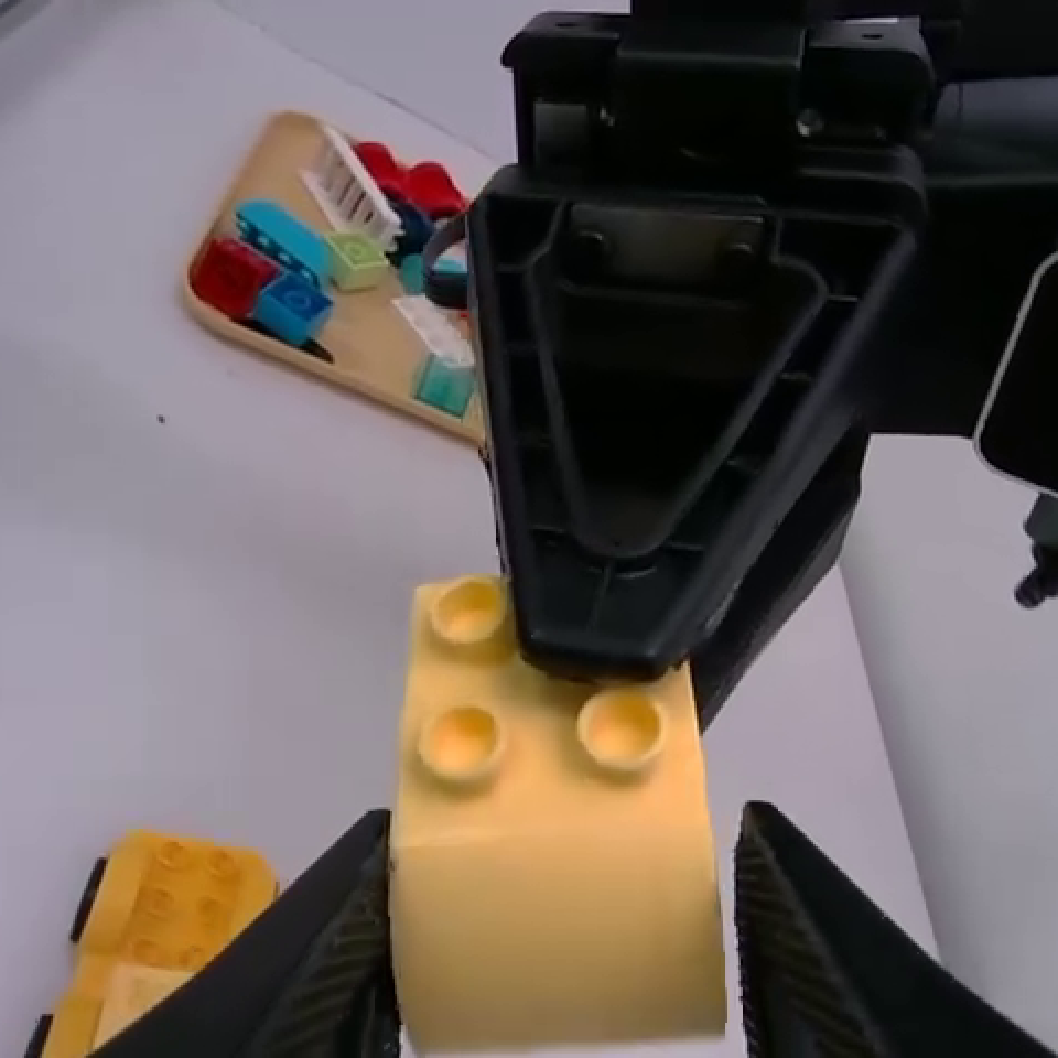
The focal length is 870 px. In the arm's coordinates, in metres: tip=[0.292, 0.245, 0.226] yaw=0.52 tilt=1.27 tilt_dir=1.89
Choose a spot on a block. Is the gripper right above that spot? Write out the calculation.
Block: at (554, 880)
Spot straight below the gripper: (575, 855)
Error right in the image ≈ -0.006 m
Error up in the image ≈ -0.006 m
Image right, in the arm's axes = (cos(yaw), sin(yaw)) = (cos(0.52), sin(0.52)) = (0.868, 0.497)
Image up, in the arm's axes = (-sin(yaw), cos(yaw)) = (-0.497, 0.868)
Move = error right × image right + error up × image up = -0.006 × (0.868, 0.497) + (-0.006) × (-0.497, 0.868) = (-0.002, -0.008) m
Goal = tip + move = (0.292, 0.245) + (-0.002, -0.008) = (0.290, 0.237) m
Length of the move = √((-0.002)² + (-0.008)²) = 0.008 m
Lined up (within 0.02 m)? 0.008 < 0.02, so yes
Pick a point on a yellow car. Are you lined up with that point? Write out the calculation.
Yellow car: at (166, 902)
Spot straight below the gripper: (575, 855)
Error right in the image ≈ -0.013 m
Error up in the image ≈ 0.070 m, ignoring height (the point only appears below the landing spot because of the viewpoint)
Image right, in the arm's axes = (cos(yaw), sin(yaw)) = (cos(0.52), sin(0.52)) = (0.868, 0.497)
Image up, in the arm's axes = (-sin(yaw), cos(yaw)) = (-0.497, 0.868)
Move = error right × image right + error up × image up = -0.013 × (0.868, 0.497) + 0.070 × (-0.497, 0.868) = (-0.046, 0.054) m
Goal = tip + move = (0.292, 0.245) + (-0.046, 0.054) = (0.246, 0.299) m
Length of the move = √((-0.046)² + 0.054²) = 0.071 m
Lined up (within 0.02 m)? 0.071 ≥ 0.02, so no
